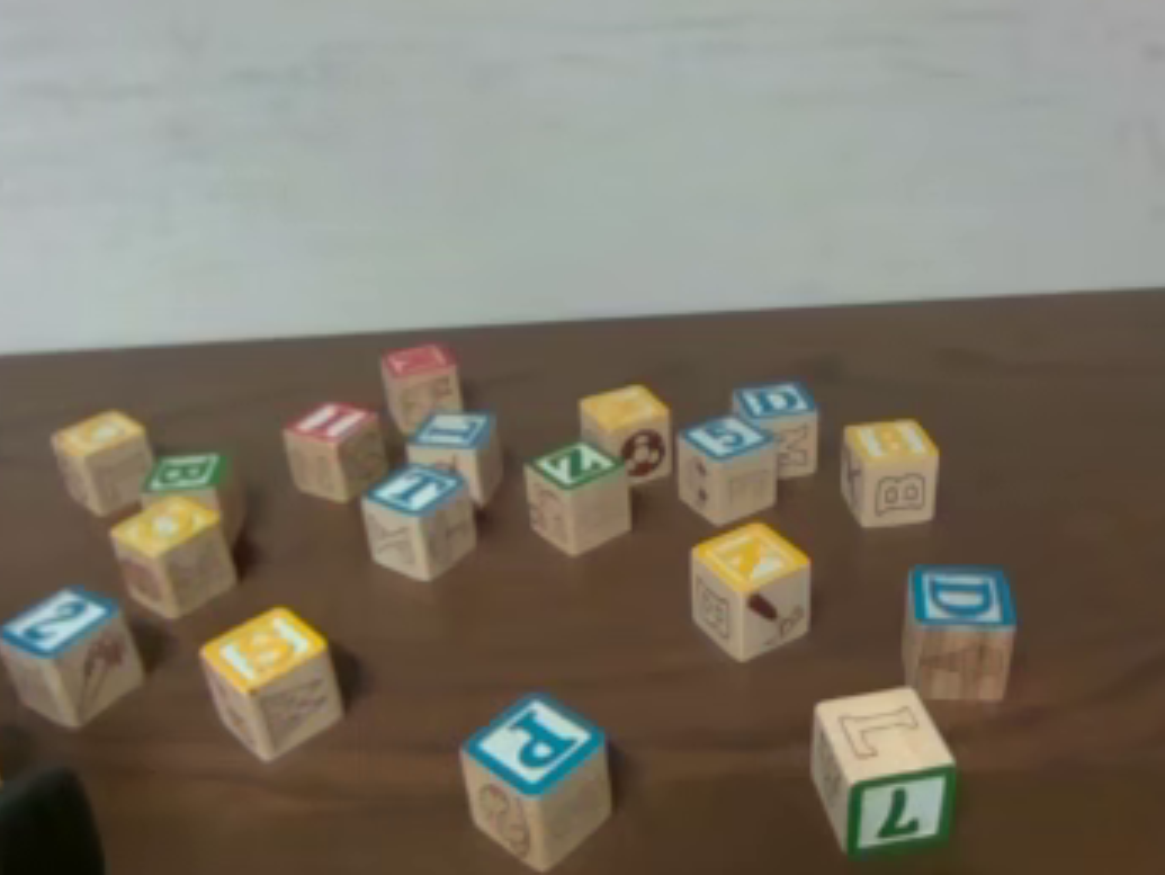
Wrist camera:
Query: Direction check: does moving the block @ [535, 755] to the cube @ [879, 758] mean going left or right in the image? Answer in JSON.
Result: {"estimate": "right"}
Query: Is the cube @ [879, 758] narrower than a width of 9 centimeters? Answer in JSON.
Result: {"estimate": true}
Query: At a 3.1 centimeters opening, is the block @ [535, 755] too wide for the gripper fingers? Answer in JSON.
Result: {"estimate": true}
